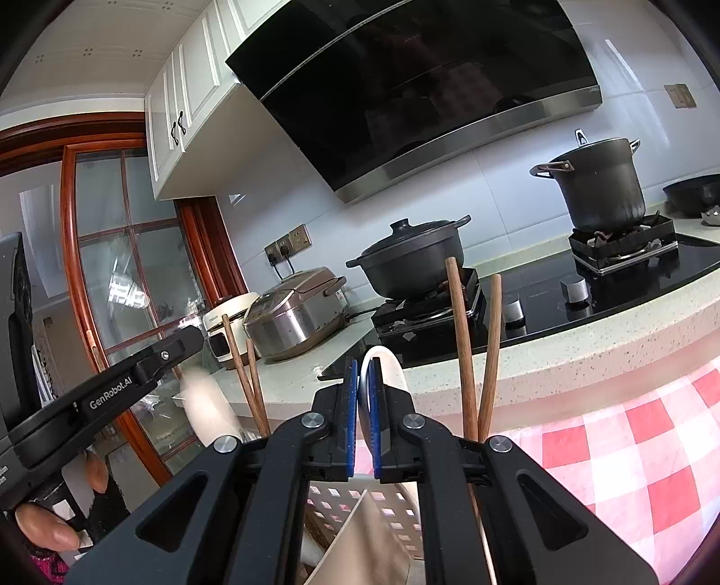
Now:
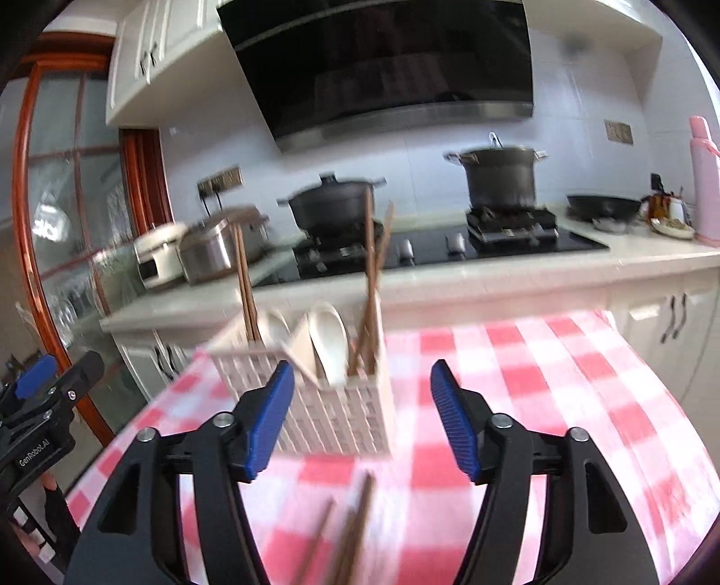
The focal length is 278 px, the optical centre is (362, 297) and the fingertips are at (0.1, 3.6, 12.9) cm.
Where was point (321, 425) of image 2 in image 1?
out of view
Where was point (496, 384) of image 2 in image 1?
[640, 511]
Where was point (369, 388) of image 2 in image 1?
out of view
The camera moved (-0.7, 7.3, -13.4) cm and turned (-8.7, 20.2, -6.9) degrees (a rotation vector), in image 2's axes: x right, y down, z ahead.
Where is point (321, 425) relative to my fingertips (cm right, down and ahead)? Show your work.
Same point in image 1: out of view, so can't triangulate
Depth ≈ 23.3 cm
Right of the camera ≈ -3.7 cm
Down from the camera ≈ 11.7 cm
Offset = (right, down, depth) − fingertips = (-3.7, 11.7, 23.3) − (0.1, 3.6, 12.9) = (-3.8, 8.1, 10.4) cm
Would the fingertips close on that exact spot? no
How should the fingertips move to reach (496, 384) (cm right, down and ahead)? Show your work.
Same point in image 1: (640, 511)
Lens distortion: too large to triangulate
Depth ≈ 31.0 cm
Right of the camera ≈ 17.0 cm
Down from the camera ≈ 10.9 cm
Offset = (right, down, depth) − fingertips = (17.0, 10.9, 31.0) − (0.1, 3.6, 12.9) = (16.9, 7.3, 18.1) cm
Would the fingertips close on that exact spot? no
